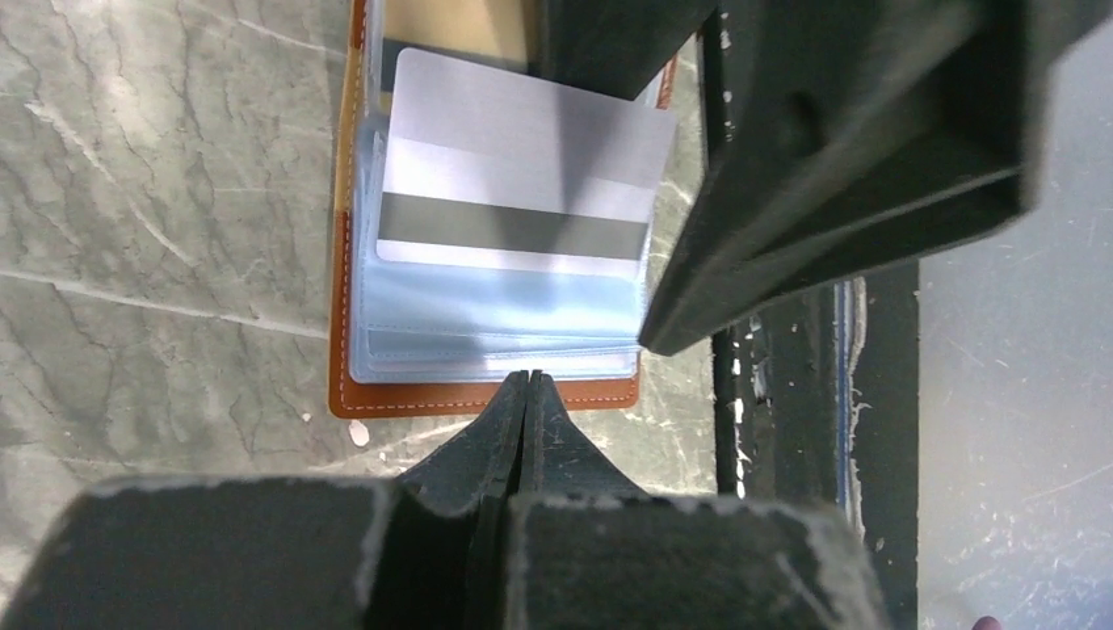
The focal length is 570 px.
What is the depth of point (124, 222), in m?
0.137
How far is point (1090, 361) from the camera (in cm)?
36.2
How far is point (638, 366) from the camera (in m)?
0.201
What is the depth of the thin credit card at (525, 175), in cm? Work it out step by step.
True size ≈ 5.3 cm
Edge pixels: (514, 268), (538, 79)
Size in pixels = √((538 - 514)² + (268 - 79)²) = 191 px
Distance = focal length · true size / size in pixels = 570 · 5.3 / 191 = 15.8 cm
